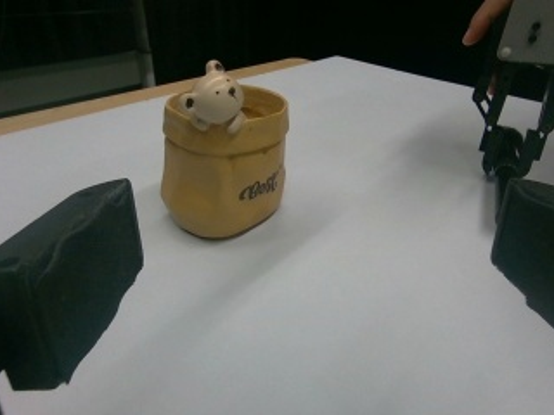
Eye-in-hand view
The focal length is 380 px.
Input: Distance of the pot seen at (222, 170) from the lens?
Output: Around 216 millimetres.
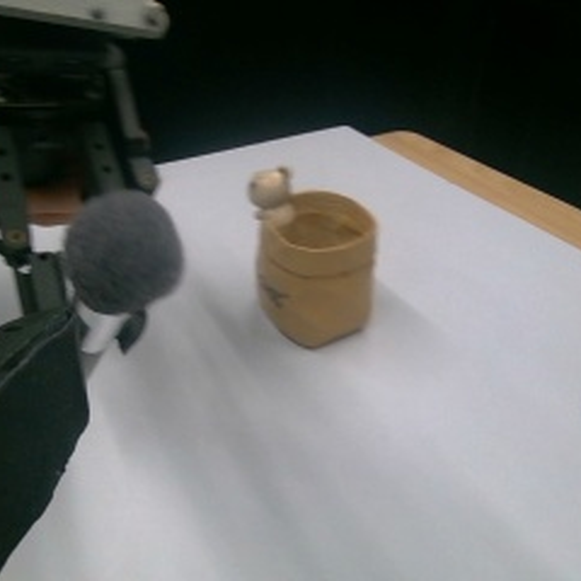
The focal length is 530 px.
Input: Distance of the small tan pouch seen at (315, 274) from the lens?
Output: Around 313 millimetres.
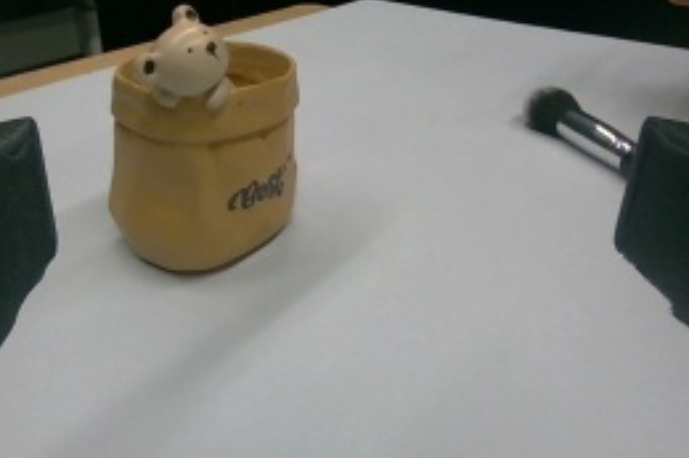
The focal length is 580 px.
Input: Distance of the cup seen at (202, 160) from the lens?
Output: Around 218 millimetres.
